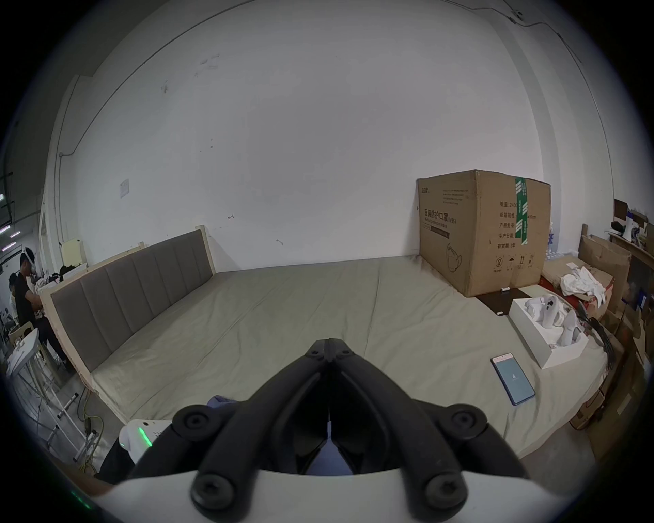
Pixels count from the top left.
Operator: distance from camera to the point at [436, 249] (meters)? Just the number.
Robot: 0.932
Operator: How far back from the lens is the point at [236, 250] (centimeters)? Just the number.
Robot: 129.8
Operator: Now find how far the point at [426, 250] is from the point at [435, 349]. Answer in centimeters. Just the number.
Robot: 76.1
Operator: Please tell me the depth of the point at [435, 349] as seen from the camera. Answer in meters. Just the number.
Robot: 0.440
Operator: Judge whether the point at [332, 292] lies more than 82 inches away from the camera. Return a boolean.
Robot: False
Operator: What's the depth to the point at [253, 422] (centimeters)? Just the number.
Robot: 4.4
